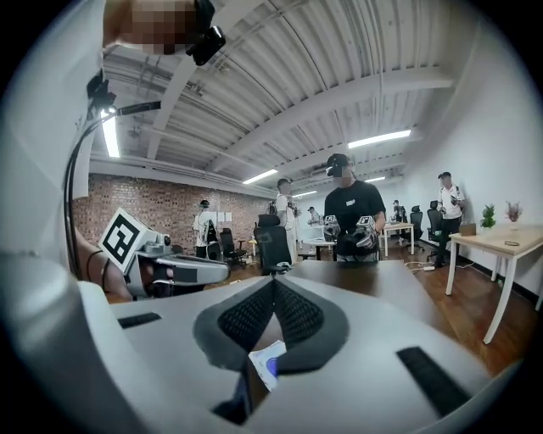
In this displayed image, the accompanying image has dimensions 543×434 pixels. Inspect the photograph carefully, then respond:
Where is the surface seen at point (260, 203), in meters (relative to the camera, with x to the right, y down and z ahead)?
(-0.540, -0.419, 5.601)

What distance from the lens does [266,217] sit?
1629 mm

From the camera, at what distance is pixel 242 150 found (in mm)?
2492

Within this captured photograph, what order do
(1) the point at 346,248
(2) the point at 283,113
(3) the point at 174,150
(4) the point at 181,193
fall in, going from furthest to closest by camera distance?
1. (4) the point at 181,193
2. (3) the point at 174,150
3. (2) the point at 283,113
4. (1) the point at 346,248

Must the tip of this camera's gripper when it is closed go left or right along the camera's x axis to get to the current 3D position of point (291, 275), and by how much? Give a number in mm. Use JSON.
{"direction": "right", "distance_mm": 131}

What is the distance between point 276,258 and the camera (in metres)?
1.461

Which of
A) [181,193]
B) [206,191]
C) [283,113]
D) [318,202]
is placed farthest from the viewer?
[318,202]

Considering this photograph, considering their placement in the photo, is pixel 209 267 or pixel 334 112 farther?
pixel 334 112

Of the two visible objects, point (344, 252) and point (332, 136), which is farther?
point (332, 136)

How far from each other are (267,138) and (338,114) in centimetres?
143.0

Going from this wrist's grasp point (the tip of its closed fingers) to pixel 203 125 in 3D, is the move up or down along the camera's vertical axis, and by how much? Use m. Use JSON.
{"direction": "up", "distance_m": 1.718}

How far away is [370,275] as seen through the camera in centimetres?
60.9

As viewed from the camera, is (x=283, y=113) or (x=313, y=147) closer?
(x=283, y=113)

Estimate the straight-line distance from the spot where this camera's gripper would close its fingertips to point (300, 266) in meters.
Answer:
0.958

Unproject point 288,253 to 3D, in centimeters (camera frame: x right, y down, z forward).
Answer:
(20.3, 52.4, 159.4)

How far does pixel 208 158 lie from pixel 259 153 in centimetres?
142.6

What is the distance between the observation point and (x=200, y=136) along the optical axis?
2262 mm

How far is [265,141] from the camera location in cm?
223.3

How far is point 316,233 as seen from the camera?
2.330 m

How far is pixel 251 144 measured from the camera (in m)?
2.309

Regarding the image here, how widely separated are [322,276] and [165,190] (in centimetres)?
375.1

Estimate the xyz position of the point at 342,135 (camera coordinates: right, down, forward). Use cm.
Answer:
(160.1, -181.0, 247.4)

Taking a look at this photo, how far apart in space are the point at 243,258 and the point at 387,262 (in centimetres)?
391.2

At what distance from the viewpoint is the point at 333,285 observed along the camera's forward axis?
23.58 inches

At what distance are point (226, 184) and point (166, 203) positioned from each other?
2.001m

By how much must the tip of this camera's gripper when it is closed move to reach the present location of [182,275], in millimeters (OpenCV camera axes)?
(-113, 29, 33)

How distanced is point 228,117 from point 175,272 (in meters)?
2.591
